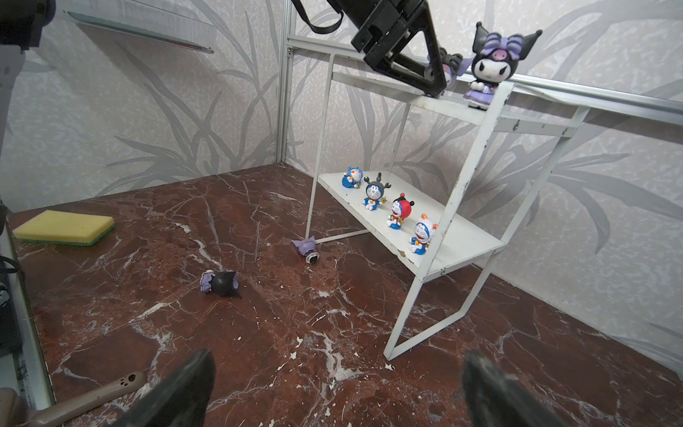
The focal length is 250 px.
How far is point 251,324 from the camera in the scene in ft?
1.26

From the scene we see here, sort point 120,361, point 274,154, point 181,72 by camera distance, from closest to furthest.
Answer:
point 120,361
point 181,72
point 274,154

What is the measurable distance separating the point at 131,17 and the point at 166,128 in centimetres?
23.4

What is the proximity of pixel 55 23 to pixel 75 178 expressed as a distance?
0.30 meters

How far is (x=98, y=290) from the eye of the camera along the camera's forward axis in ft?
1.24

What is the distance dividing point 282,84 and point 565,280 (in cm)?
97.6

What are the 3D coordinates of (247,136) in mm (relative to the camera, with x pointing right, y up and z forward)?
(-343, 258, 895)

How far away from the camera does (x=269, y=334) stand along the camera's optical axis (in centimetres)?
37.5

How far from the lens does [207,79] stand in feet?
2.37

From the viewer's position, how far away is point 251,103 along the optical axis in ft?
2.82

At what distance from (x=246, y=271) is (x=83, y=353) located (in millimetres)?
230

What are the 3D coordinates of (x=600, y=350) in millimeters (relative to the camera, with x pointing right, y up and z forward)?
(493, -244, 486)

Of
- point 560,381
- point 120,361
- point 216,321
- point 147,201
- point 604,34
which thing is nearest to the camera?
point 120,361

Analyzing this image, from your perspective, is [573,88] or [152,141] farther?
[152,141]

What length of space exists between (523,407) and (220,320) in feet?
1.33

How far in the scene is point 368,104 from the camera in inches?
30.09

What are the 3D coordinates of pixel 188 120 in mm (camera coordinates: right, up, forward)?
(-451, 254, 724)

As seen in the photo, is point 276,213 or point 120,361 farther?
point 276,213

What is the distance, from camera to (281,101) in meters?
0.93

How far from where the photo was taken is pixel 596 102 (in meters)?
0.46

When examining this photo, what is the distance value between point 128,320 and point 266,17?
2.772 feet

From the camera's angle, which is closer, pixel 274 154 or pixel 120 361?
pixel 120 361

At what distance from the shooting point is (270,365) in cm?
33.8
